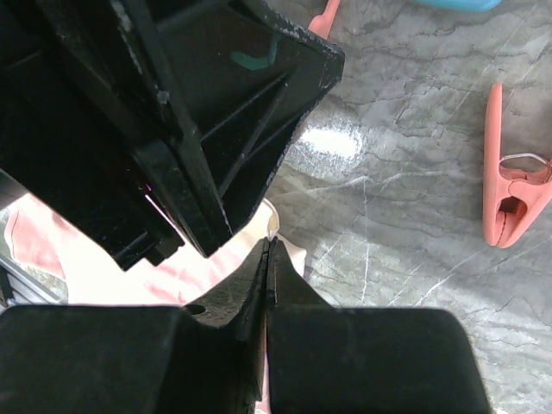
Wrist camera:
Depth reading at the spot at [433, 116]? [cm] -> It's 13.2 cm away.
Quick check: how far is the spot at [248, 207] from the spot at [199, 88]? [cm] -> ~4.0 cm
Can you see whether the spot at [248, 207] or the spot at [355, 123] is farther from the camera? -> The spot at [355, 123] is deeper.
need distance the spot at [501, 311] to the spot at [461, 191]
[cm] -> Just about 5.9 cm.
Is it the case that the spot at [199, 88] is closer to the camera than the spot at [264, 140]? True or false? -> True
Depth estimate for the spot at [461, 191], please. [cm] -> It's 13.7 cm away.
